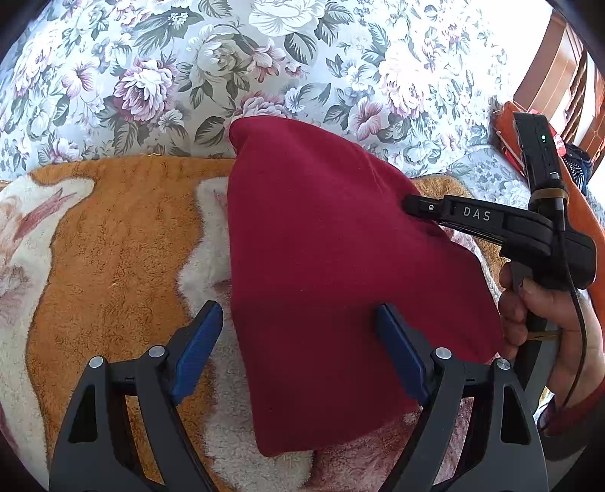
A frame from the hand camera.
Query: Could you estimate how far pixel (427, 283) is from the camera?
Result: approximately 126 millimetres
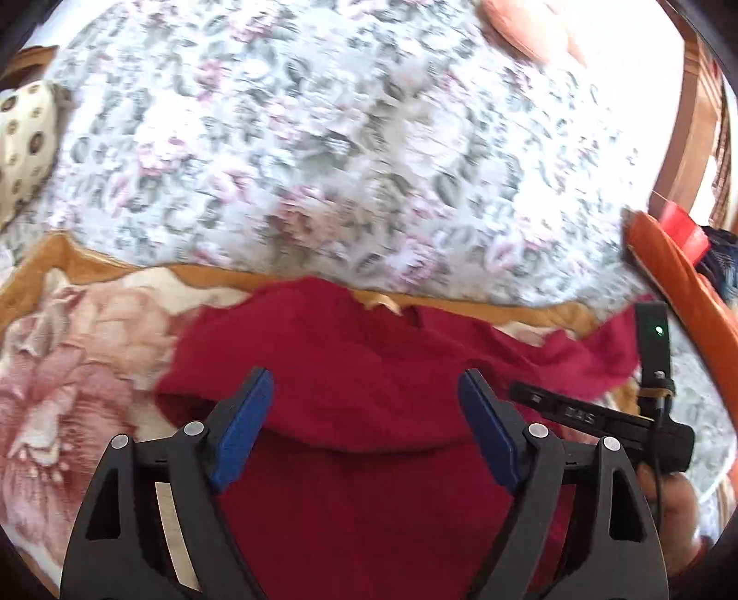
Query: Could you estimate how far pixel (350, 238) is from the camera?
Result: approximately 376 millimetres
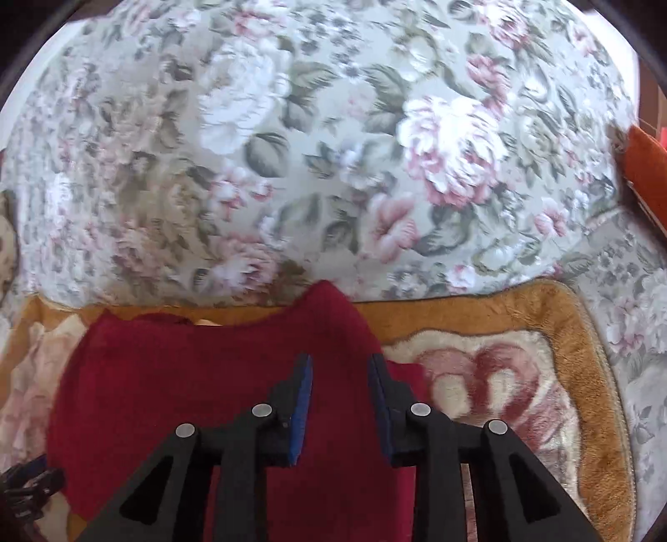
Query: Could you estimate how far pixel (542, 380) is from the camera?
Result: approximately 176 millimetres
